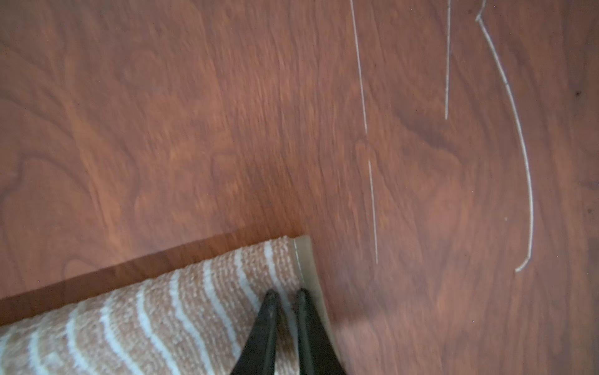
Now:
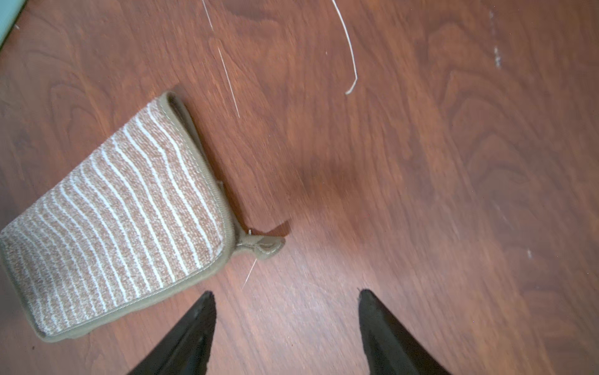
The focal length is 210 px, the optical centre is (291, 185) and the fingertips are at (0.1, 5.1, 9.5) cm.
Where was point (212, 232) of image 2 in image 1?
out of view
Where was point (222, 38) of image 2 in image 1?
[379, 150]
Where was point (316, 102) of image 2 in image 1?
[480, 271]
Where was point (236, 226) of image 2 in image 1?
out of view
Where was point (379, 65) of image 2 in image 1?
[553, 250]
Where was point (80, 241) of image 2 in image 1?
out of view
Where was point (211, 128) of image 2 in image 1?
[328, 268]
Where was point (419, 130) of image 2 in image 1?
[573, 327]
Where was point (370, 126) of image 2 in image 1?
[530, 312]
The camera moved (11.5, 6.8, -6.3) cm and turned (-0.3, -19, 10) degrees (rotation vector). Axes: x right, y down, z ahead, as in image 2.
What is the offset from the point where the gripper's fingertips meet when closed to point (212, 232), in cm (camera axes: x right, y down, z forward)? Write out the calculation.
In image 1: out of view, so can't triangulate
Estimated depth ≈ 15.1 cm
Right of the camera ≈ -5.6 cm
Down from the camera ≈ 3.2 cm
Offset = (right, down, depth) - fingertips = (-5.6, 3.2, 15.1) - (0.1, 5.1, 9.5) = (-5.7, -1.9, 5.6) cm
Is that point where the fingertips would close? no
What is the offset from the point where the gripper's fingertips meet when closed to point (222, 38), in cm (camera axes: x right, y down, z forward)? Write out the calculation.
In image 1: (379, 150)
Lens distortion: small
Corrected for the turn = (379, 150) rotated by (0.3, 19, -10) degrees = (468, 116)
Disparity in x = 468 - 222 = 246 px
Pixels from centre = 468 - 291 = 177 px
Depth = (focal length * move right - pixels from centre * move ahead) / disparity = (210 * 11.5 - 177 * (-6.3)) / 246 = (2415 - (-1115.1)) / 246 = 3530.1 / 246 = 14.3 cm
Right of the camera ≈ -4.7 cm
Down from the camera ≈ -9.2 cm
Offset = (right, down, depth) - fingertips = (-4.7, -9.2, 14.3) - (0.1, 5.1, 9.5) = (-4.8, -14.3, 4.8) cm
Is that point where the fingertips would close? no
